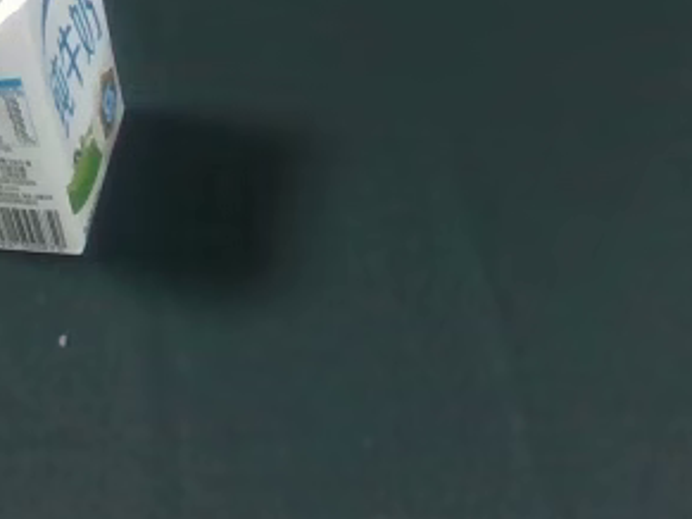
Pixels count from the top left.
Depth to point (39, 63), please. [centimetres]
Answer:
Depth: 39.3 centimetres.
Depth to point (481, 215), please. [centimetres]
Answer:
Depth: 46.9 centimetres.
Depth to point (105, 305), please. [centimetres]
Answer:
Depth: 44.2 centimetres.
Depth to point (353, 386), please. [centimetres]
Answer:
Depth: 42.7 centimetres.
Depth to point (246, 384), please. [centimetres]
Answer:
Depth: 42.6 centimetres.
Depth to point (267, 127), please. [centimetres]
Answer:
Depth: 49.0 centimetres.
